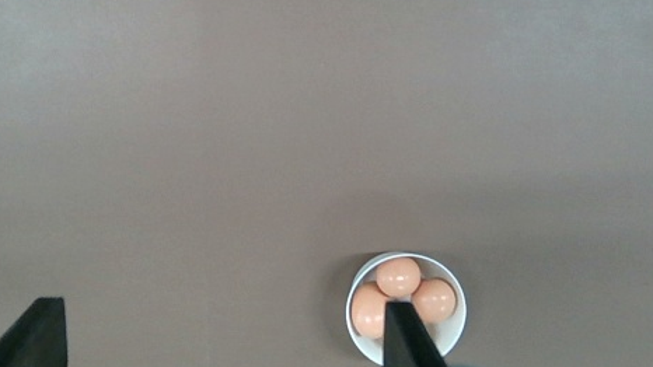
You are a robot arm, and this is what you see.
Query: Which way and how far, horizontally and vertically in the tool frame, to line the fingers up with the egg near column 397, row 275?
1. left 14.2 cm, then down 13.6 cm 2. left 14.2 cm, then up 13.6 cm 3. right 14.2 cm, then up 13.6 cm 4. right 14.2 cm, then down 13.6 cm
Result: 4. right 14.2 cm, then down 13.6 cm
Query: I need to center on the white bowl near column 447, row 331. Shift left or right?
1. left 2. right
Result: 2. right
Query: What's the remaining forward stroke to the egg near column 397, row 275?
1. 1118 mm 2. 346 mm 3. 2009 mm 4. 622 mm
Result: 2. 346 mm
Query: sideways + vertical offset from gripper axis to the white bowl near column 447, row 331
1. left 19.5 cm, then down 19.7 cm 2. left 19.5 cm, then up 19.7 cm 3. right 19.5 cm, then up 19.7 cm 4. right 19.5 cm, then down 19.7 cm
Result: 4. right 19.5 cm, then down 19.7 cm
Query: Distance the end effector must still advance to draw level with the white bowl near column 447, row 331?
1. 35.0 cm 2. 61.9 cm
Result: 1. 35.0 cm
